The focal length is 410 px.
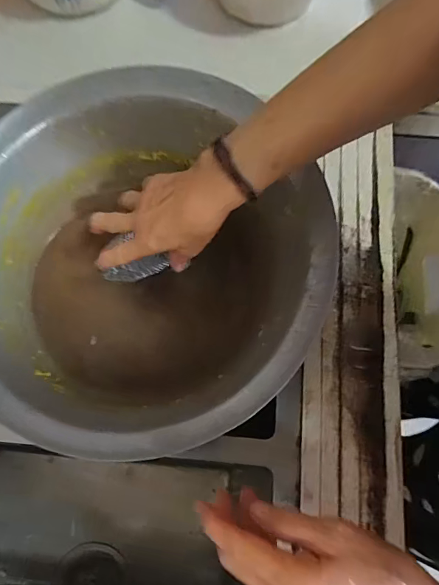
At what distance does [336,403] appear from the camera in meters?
0.406

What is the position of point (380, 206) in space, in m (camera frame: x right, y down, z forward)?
(0.166, -0.084, 0.487)

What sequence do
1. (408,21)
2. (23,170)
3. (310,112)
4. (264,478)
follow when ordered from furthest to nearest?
(23,170) > (264,478) > (310,112) > (408,21)

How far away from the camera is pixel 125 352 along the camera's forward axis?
1.620ft

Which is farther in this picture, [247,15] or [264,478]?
[247,15]

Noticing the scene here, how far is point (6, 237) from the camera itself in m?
0.458

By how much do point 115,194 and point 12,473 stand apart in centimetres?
42.0

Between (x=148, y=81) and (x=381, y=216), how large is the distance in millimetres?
283

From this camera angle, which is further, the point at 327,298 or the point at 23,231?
the point at 23,231

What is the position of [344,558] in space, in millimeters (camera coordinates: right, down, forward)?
(72, 157, 231)

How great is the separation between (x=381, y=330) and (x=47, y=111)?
0.412 metres

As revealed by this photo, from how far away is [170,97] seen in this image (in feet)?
1.517

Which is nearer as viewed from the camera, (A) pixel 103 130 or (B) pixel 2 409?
(B) pixel 2 409

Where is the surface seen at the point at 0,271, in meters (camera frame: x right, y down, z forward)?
(-0.253, -0.021, 0.450)

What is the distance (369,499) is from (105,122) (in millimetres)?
473

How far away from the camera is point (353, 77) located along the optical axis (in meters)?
0.311

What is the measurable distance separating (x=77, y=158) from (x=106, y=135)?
43 mm

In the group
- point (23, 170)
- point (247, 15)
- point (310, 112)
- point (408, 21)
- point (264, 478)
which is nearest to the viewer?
point (408, 21)

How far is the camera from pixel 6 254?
46.0 cm

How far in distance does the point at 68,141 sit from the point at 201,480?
0.474m

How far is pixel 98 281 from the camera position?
1.723 ft

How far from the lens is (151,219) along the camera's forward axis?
39.0 cm

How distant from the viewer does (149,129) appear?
1.599ft
